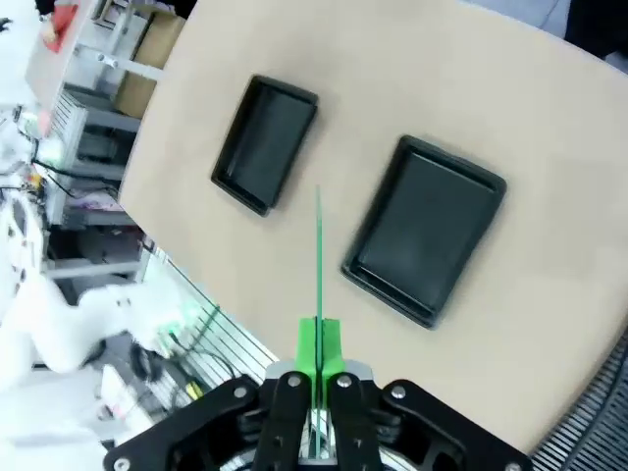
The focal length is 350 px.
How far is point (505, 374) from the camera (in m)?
0.360
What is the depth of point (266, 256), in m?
0.536
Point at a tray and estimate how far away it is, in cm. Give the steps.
Location: (437, 201)
Endpoints: (387, 303), (457, 157)
Span in pixels = √((457 - 387)² + (303 - 157)²) = 162 px
True span ≈ 19.0 cm
Distance from the camera = focal length · true span / span in pixels = 350 · 19.0 / 162 = 41.0 cm
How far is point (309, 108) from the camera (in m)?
0.455
